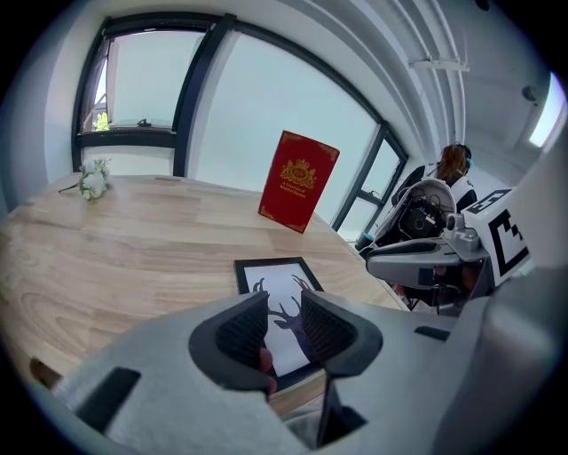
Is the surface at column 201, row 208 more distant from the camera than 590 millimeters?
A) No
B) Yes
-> A) No
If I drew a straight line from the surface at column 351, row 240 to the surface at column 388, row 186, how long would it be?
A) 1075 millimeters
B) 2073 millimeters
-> A) 1075 millimeters
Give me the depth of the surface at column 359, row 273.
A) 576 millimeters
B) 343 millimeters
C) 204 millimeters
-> B) 343 millimeters
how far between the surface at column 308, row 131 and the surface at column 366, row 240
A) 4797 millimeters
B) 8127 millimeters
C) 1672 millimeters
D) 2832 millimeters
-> C) 1672 millimeters
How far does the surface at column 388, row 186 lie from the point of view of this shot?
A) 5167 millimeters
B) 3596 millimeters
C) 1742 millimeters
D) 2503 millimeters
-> C) 1742 millimeters
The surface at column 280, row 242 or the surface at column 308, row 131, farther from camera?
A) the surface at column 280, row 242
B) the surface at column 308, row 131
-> B) the surface at column 308, row 131
